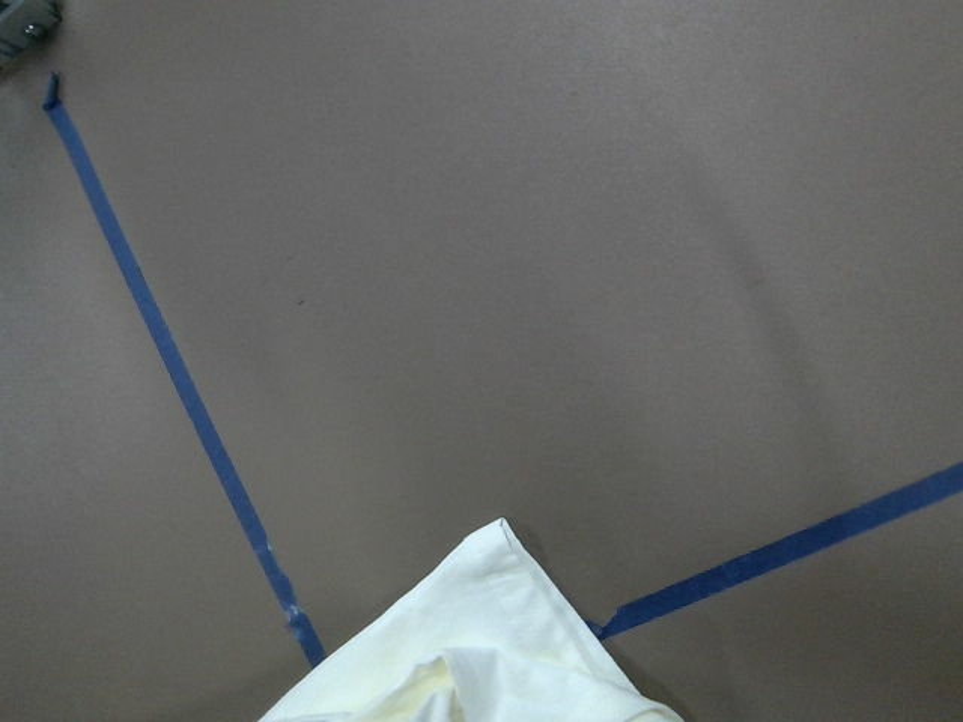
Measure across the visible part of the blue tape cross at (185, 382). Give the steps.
Physical span ≈ 31.3 cm
Endpoints: (48, 88), (316, 663)
Span in the image = √((316 - 48)² + (663 - 88)²) = 634 px
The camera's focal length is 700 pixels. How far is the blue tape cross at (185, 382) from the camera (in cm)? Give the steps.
Depth = focal length × physical span / span in the image = 700 × 31.3 / 634 = 34.6 cm
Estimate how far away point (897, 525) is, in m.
0.26
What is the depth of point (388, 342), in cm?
30.9
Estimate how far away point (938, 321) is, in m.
0.26
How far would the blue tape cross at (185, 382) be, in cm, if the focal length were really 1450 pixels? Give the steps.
Depth = focal length × physical span / span in the image = 1450 × 31.3 / 634 = 71.6 cm
